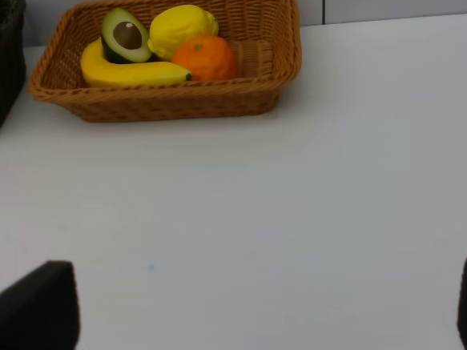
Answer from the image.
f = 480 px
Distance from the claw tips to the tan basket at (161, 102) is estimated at 17.0 inches.
